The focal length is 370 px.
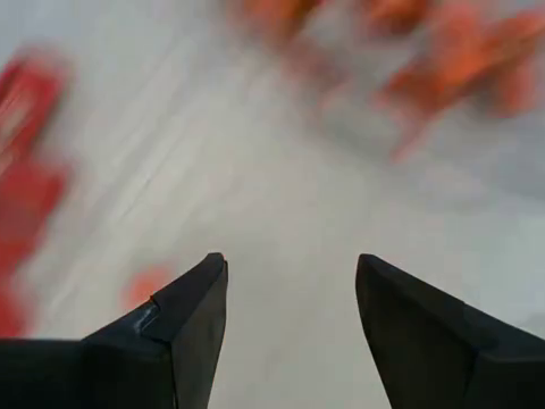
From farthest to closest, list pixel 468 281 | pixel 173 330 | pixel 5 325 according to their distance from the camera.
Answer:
pixel 468 281 > pixel 5 325 > pixel 173 330

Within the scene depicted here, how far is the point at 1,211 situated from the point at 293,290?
17.8 cm

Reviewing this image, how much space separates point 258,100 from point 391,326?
0.192 metres

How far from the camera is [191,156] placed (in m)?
0.233

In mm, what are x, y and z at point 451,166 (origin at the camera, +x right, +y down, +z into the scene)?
(125, -27, 267)

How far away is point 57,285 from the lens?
211 millimetres

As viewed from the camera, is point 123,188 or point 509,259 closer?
point 123,188

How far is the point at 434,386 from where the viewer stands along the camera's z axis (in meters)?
0.068

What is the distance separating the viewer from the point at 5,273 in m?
0.200

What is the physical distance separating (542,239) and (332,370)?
18.0cm

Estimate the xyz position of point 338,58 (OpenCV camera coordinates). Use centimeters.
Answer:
(4.3, -9.6, 24.6)

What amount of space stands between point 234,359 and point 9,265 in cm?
14.4

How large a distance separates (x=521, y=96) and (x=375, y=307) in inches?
10.63

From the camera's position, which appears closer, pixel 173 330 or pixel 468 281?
pixel 173 330

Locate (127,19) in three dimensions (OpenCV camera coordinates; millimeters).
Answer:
(-94, -120, 233)

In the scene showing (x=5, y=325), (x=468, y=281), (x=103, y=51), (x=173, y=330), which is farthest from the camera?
(x=468, y=281)

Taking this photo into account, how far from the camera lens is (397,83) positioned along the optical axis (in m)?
0.249

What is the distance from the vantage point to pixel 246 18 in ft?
0.808

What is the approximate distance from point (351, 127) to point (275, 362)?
163mm

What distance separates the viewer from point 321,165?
0.249 m

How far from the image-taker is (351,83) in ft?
0.843

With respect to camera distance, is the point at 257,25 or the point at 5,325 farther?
the point at 257,25

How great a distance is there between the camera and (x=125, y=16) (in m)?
0.233
